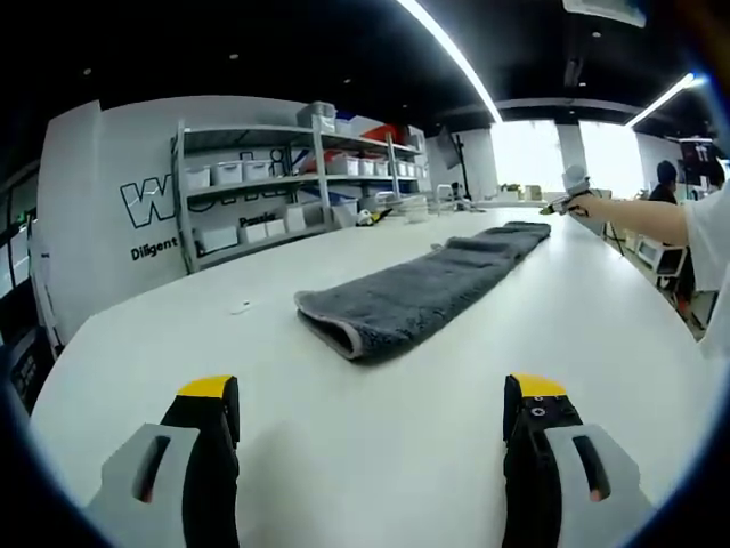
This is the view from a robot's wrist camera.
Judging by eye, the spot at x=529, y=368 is 13.5 cm from the camera.
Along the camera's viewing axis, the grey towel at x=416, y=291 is 28.1 cm out.
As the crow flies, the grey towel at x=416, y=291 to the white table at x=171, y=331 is 36.0 cm.
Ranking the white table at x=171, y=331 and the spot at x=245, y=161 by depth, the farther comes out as the spot at x=245, y=161.
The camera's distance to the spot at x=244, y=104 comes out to 213.5 cm.
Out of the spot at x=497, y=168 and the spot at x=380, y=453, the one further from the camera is the spot at x=497, y=168.
